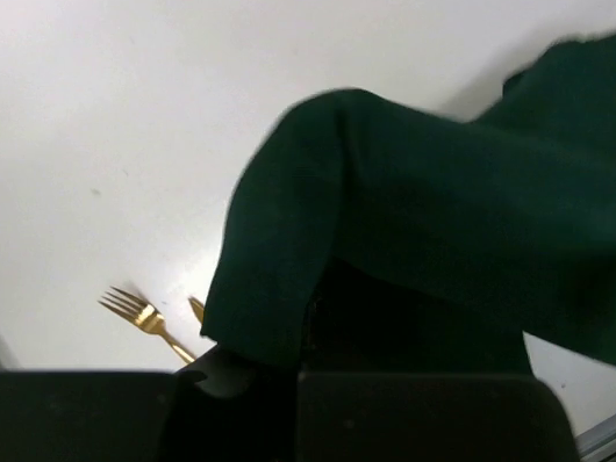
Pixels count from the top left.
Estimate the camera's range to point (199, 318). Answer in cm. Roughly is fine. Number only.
40
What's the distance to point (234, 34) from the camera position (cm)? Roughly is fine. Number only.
39
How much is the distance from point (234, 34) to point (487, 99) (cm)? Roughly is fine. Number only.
22
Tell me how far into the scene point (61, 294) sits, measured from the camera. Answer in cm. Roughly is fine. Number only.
41
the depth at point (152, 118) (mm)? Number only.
396
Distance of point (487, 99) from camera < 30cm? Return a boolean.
false
